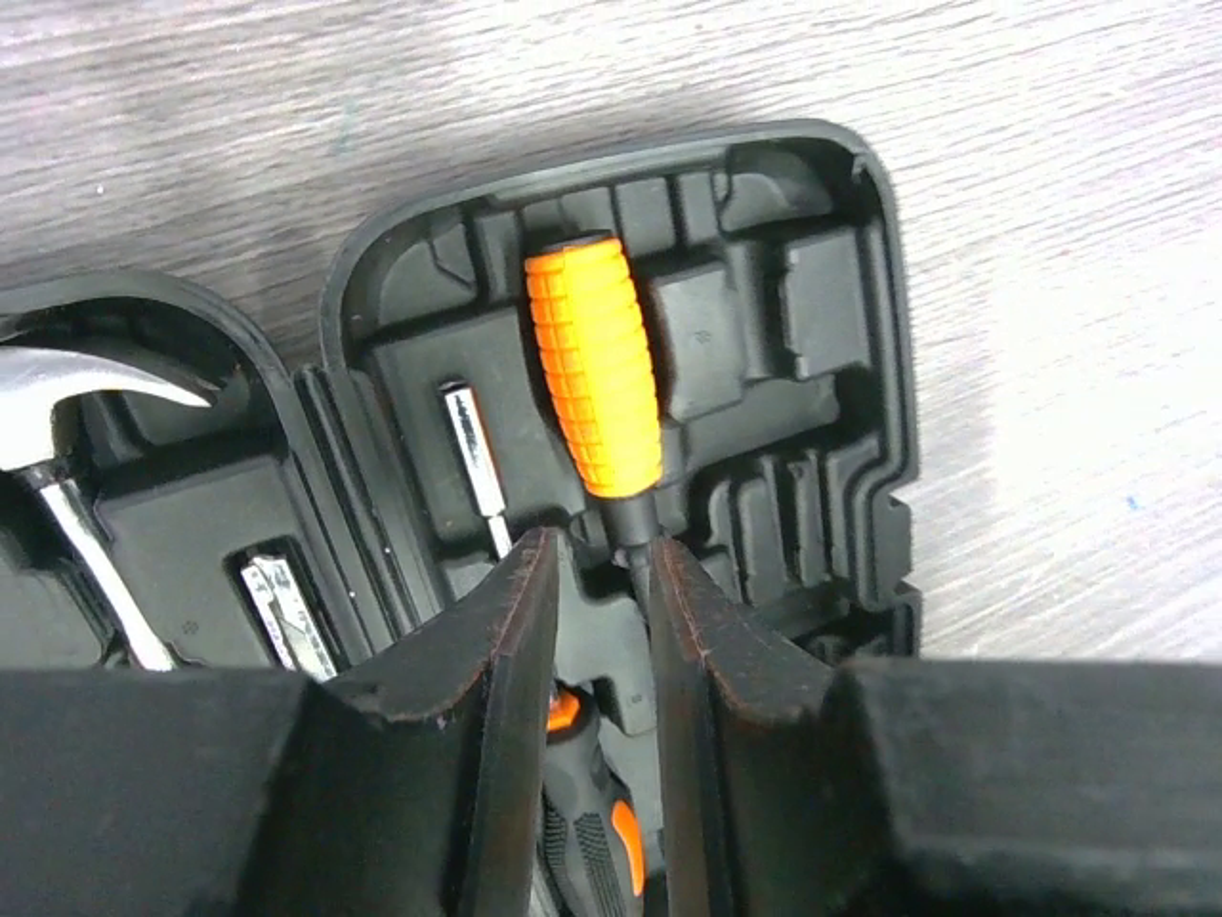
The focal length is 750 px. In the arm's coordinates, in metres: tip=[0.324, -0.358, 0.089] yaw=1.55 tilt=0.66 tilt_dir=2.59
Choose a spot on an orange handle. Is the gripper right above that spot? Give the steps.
Orange handle: pixel (579, 285)
Spot straight below the gripper: (530, 468)
Error right in the picture ≈ 0.009 m
Error up in the picture ≈ 0.047 m
Picture right, in the arm's axes = (cos(yaw), sin(yaw)) = (cos(1.55), sin(1.55)) = (0.021, 1.000)
Picture up, in the arm's axes = (-sin(yaw), cos(yaw)) = (-1.000, 0.021)
Move = error right * picture right + error up * picture up = 0.009 * (0.021, 1.000) + 0.047 * (-1.000, 0.021) = (-0.047, 0.010) m
Goal = tip + move = (0.324, -0.358) + (-0.047, 0.010) = (0.277, -0.348) m
Length of the move = sqrt((-0.047)^2 + 0.010^2) = 0.048 m
Lined up (within 0.02 m)? 0.048 >= 0.02, so no
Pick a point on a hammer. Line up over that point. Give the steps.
Hammer: pixel (41, 377)
Spot straight below the gripper: (530, 468)
Error right in the picture ≈ -0.101 m
Error up in the picture ≈ 0.032 m
Picture right, in the arm's axes = (cos(yaw), sin(yaw)) = (cos(1.55), sin(1.55)) = (0.021, 1.000)
Picture up, in the arm's axes = (-sin(yaw), cos(yaw)) = (-1.000, 0.021)
Move = error right * picture right + error up * picture up = -0.101 * (0.021, 1.000) + 0.032 * (-1.000, 0.021) = (-0.034, -0.100) m
Goal = tip + move = (0.324, -0.358) + (-0.034, -0.100) = (0.290, -0.458) m
Length of the move = sqrt((-0.034)^2 + (-0.100)^2) = 0.106 m
Lined up before moving (within 0.02 m)? 0.106 >= 0.02, so no
